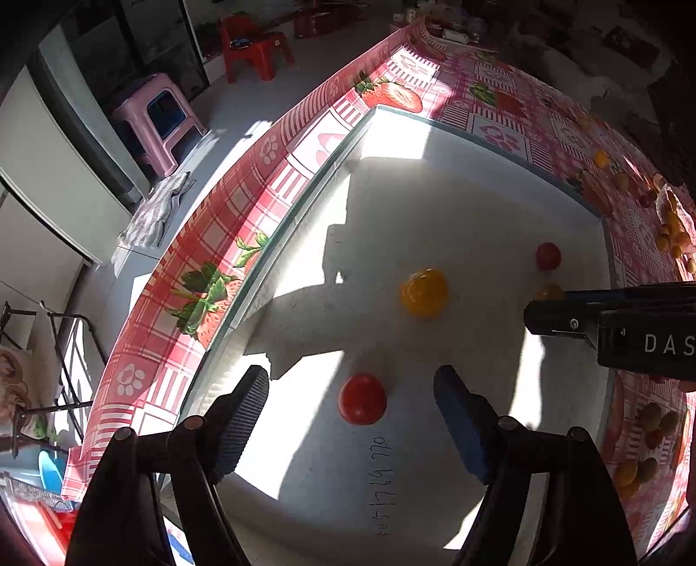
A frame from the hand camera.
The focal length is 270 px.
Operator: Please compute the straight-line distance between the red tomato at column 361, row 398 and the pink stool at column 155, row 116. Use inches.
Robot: about 57.7 inches
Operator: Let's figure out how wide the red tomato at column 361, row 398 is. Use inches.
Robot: about 0.9 inches
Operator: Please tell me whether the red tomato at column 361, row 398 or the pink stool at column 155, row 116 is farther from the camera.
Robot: the pink stool
